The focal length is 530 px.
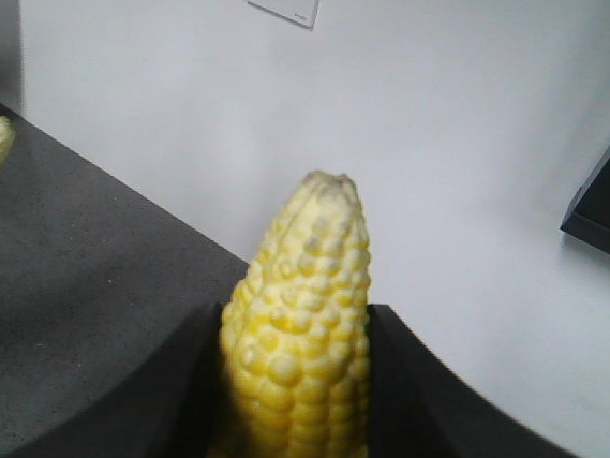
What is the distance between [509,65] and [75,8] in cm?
60.1

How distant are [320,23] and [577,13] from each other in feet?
0.802

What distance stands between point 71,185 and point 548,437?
2.415 ft

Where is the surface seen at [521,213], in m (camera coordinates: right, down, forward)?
(0.210, -0.015, 0.525)

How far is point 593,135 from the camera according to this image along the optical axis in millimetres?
462

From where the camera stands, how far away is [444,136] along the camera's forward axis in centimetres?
53.6

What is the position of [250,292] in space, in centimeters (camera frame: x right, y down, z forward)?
(-1.1, 1.3, 11.2)

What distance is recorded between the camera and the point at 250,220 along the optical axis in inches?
29.04

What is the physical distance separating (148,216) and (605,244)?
61.1 cm

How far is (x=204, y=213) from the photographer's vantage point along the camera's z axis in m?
0.785

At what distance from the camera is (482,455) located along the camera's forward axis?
0.067 meters

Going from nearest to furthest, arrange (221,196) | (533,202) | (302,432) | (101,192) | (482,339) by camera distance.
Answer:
(302,432) → (533,202) → (482,339) → (221,196) → (101,192)

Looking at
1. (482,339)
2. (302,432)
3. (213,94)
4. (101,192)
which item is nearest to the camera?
(302,432)

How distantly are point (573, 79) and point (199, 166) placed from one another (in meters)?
0.475

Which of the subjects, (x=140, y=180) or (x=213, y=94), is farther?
(x=140, y=180)

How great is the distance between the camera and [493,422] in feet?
0.249

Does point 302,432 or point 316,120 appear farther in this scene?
point 316,120

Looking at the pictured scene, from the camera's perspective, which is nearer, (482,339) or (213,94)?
(482,339)

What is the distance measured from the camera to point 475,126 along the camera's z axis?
1.688ft

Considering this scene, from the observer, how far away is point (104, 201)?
0.816m

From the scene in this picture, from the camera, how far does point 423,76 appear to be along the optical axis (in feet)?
1.718

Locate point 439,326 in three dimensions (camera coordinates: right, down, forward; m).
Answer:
(0.158, 0.115, 0.638)

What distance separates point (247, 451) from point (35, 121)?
3.147 feet
